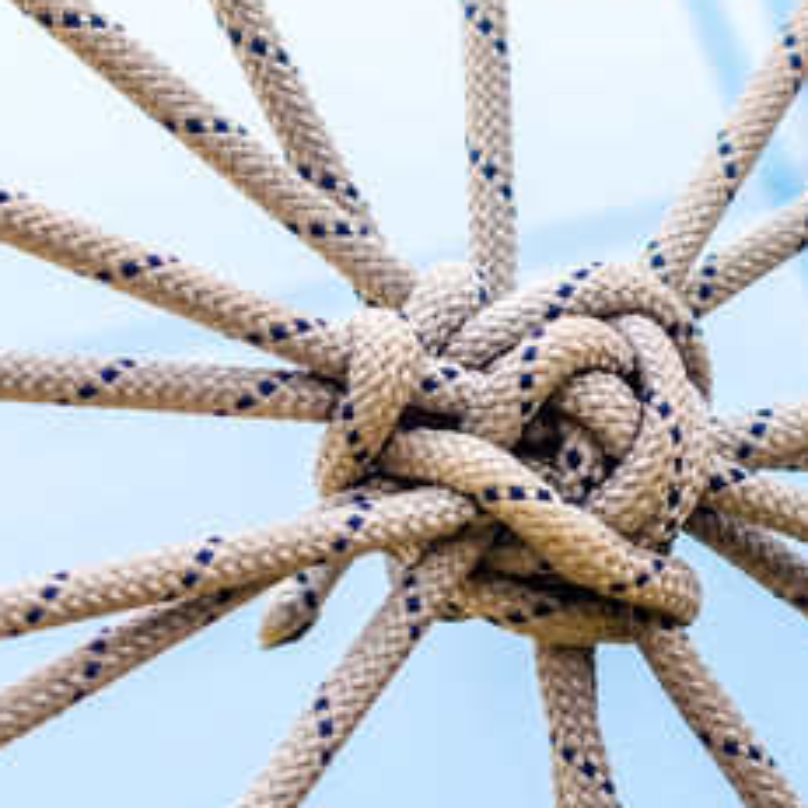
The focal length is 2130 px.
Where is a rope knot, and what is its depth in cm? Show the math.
Location: (540, 438)
Opposite edges: (362, 309), (697, 589)
Apparent size = √((697 − 362)² + (589 − 309)²) = 437 px
Actual size ≈ 9.0 cm
Depth = focal length × actual size ÷ apparent size = 2130 × 9.0 ÷ 437 = 43.9 cm
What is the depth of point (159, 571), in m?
0.410
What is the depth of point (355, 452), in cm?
43.5
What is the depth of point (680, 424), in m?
0.440
